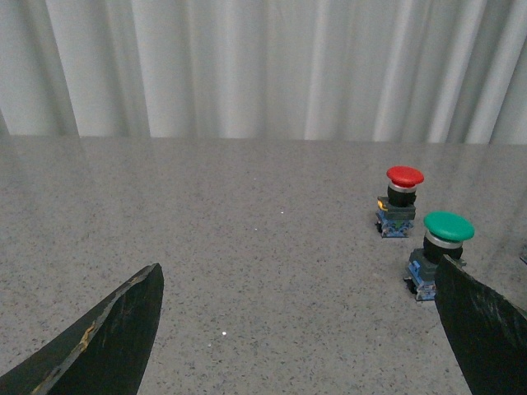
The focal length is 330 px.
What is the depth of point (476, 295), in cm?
8.1
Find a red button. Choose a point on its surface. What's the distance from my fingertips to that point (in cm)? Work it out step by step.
Where the fingertips would meet: pixel (291, 271), depth: about 10.2 cm
Red button: pixel (403, 176), depth: about 34.7 cm
Forward = object depth - fingertip depth = 34.7 - 10.2 = 24.5 cm
Right of the fingertips: about 14.0 cm
Down from the fingertips: about -4.9 cm
Distance = sqrt(forward^2 + right^2 + down^2) = sqrt(24.5^2 + 14.0^2 + (-4.9)^2) = 28.6 cm
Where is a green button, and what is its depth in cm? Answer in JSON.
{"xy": [447, 225], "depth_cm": 26.7}
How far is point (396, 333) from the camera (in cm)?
26.5
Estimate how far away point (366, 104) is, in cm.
66.2
